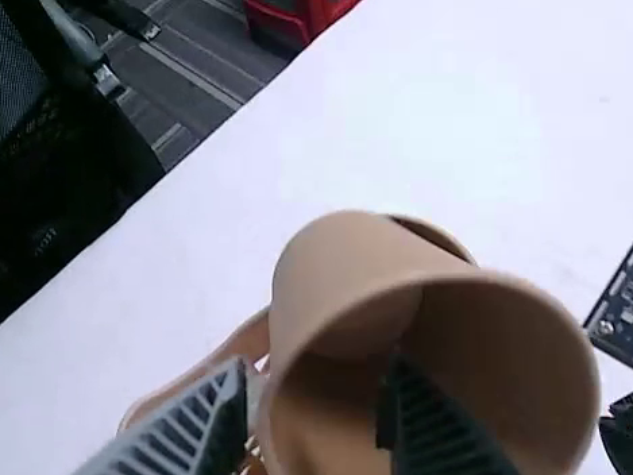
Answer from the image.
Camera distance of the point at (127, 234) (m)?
Roughly 0.493 metres

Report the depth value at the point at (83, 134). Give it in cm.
Roughly 78.1 centimetres

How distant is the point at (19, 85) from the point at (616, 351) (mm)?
Roughly 696 millimetres

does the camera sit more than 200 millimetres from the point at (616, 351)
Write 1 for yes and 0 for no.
0

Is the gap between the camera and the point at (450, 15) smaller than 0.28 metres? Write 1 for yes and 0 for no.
0

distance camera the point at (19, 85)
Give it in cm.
Roughly 68.8 centimetres

